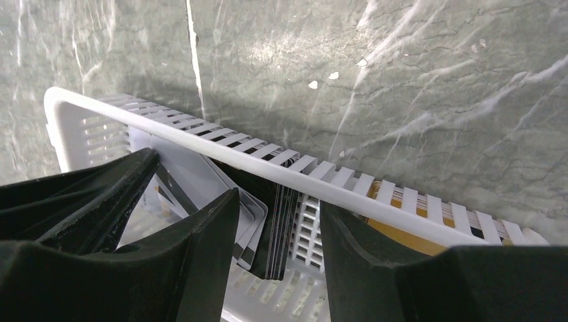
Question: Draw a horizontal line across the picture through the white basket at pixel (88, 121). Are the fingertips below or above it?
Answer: In the picture, the fingertips are below the white basket at pixel (88, 121).

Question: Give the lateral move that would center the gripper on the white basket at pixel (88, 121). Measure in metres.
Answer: My estimate is 0.122 metres to the left.

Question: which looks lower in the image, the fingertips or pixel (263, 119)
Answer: In the image, the fingertips appear lower than pixel (263, 119).

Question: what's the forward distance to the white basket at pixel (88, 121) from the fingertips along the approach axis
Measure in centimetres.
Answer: 5.3 centimetres forward.

